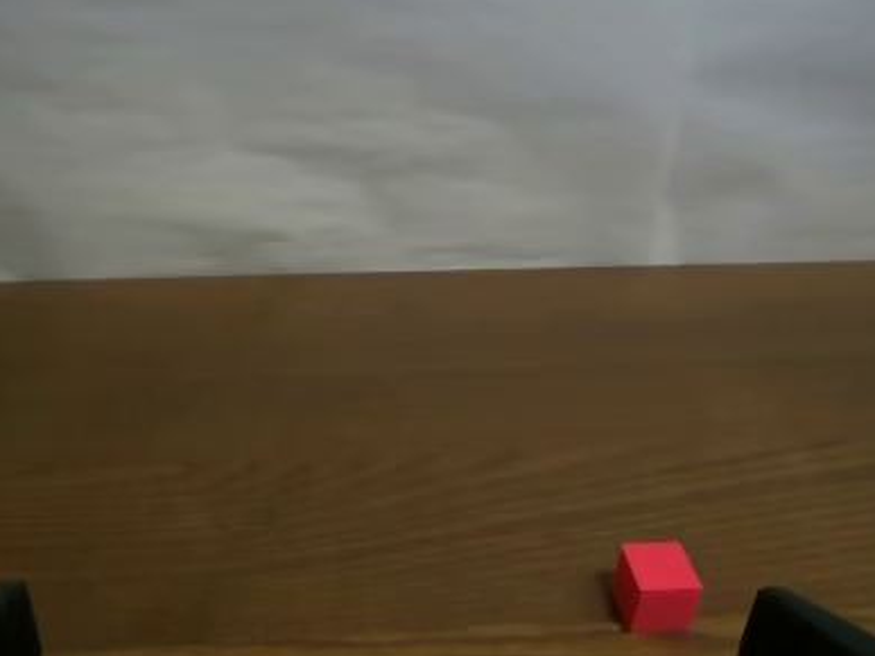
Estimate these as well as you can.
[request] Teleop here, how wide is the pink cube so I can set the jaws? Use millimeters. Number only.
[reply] 37
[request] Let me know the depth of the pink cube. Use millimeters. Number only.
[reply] 296
